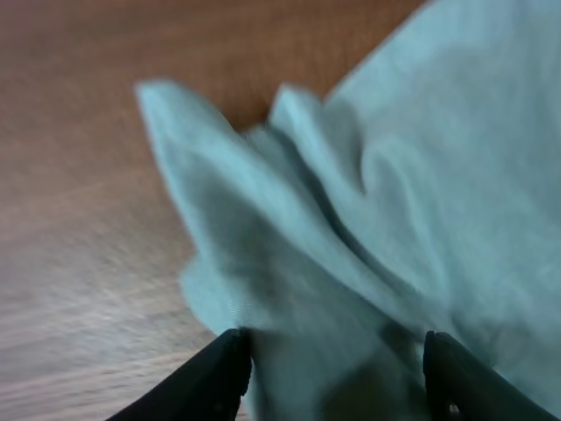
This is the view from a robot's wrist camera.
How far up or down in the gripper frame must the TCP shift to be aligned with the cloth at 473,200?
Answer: Up: 2.7 cm
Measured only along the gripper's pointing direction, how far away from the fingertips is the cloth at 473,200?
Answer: 3.0 cm
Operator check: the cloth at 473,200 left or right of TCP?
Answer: Right
